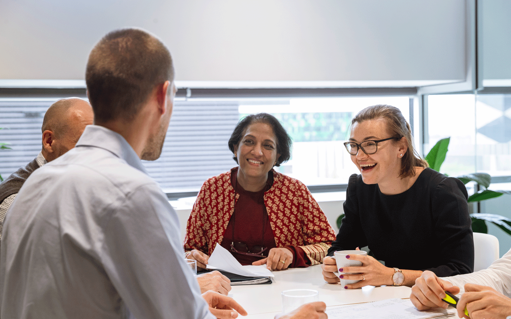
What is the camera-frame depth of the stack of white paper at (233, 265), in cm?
162.4
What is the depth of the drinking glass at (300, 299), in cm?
107.4
